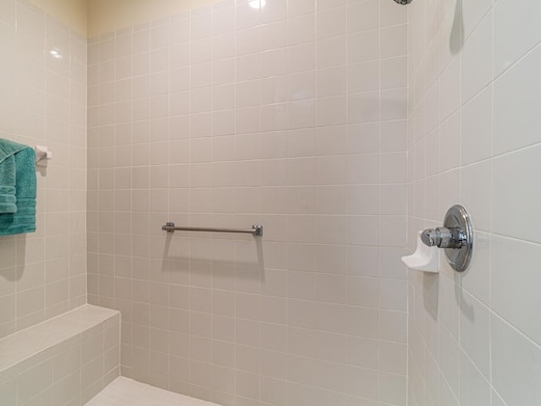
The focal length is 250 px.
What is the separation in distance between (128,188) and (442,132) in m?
1.61

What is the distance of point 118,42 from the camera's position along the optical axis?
5.05ft

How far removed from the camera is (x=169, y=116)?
1.44 metres

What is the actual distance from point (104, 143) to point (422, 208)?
5.93 ft

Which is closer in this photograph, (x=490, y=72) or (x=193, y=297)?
(x=490, y=72)

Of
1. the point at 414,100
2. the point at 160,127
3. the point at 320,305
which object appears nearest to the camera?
the point at 414,100

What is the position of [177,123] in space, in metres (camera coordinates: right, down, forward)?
(-0.55, -0.47, 1.42)

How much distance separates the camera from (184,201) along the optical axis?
1.43 metres

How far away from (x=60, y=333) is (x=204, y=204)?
3.43 ft

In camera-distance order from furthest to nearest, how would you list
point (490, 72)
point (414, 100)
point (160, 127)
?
point (160, 127) > point (414, 100) > point (490, 72)

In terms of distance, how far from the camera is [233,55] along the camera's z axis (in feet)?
4.35

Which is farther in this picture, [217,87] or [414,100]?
[217,87]

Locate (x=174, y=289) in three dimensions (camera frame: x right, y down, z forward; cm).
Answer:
(-56, 50, 145)

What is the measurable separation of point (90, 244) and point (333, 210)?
1577mm

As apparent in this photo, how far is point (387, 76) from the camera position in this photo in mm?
1137

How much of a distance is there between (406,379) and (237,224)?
1.04 metres

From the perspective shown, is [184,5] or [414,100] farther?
[184,5]

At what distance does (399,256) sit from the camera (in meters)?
1.14

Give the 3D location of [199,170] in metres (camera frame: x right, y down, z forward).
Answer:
(-0.40, -0.18, 1.39)

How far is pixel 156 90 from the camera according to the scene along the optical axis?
1463 millimetres

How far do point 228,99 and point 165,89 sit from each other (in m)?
0.43

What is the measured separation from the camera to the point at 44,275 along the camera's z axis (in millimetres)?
1407

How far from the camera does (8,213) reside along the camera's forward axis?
1.19m
